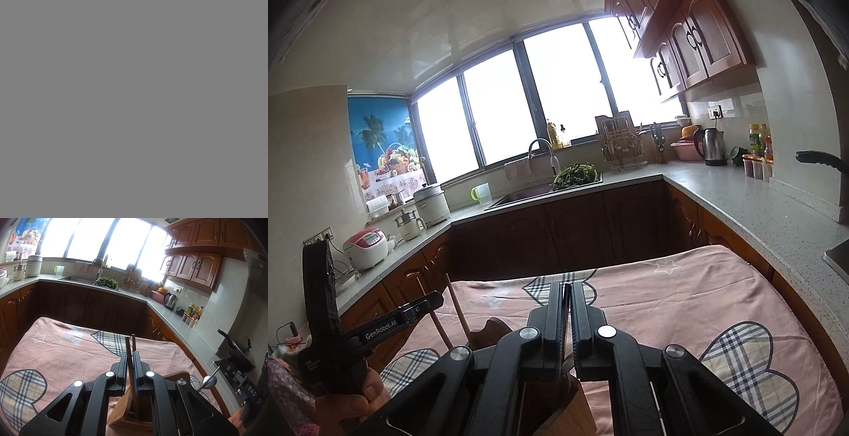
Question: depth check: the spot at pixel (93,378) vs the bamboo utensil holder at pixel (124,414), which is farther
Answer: The spot at pixel (93,378) is further.

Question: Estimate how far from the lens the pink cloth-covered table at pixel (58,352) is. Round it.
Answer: Its depth is about 11 inches.

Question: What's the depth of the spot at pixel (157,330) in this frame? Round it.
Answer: Maybe 38 inches.

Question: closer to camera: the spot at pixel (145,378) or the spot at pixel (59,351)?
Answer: The closer one is the spot at pixel (145,378).

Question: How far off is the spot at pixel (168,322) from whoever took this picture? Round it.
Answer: Approximately 33 inches.

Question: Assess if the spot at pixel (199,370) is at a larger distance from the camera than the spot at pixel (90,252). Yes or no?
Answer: No

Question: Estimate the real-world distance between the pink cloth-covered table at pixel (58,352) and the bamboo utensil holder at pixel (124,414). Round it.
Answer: Approximately 11 inches.

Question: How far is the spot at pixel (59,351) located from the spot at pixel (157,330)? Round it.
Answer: Looks like 33 inches.

